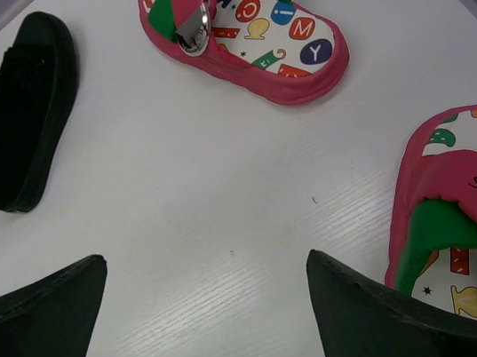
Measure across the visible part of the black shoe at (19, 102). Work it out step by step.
Real size ≈ 23.7 cm
Edges: (12, 210), (25, 18)
Apparent size = sqrt((25 - 12)^2 + (210 - 18)^2) = 192 px
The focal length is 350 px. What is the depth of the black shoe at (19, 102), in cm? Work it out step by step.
Distance from the camera = focal length * real size / apparent size = 350 * 23.7 / 192 = 43.2 cm
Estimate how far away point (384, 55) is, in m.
0.317
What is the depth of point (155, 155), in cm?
38.3
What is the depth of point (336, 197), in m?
0.312
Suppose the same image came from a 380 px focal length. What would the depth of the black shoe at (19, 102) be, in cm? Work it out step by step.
Distance from the camera = focal length * real size / apparent size = 380 * 23.7 / 192 = 46.9 cm
